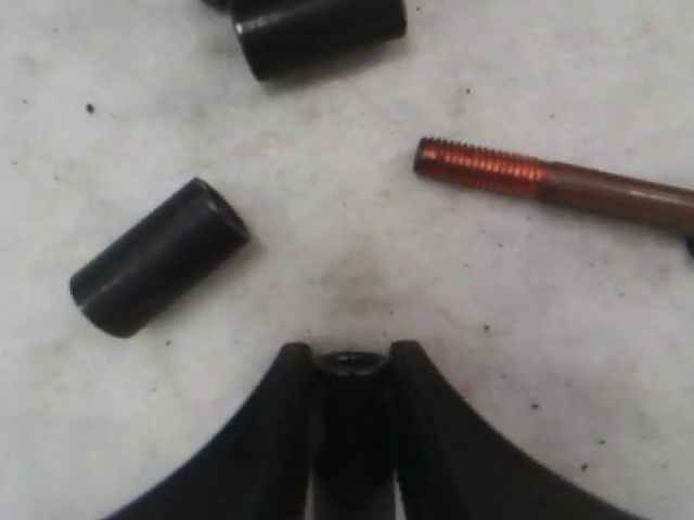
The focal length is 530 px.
camera range to the black sleeve near (349, 416) (centimetres)	10.3
estimated depth of the loose sleeve near (158, 259) (centimetres)	9.8
lens-to-pixel (617, 221) distance (centimetres)	10.8
depth to pixel (618, 347) (centimetres)	10.9
pixel (146, 231) distance from lens (centimetres)	9.7
depth of pixel (626, 222) (centimetres)	10.8
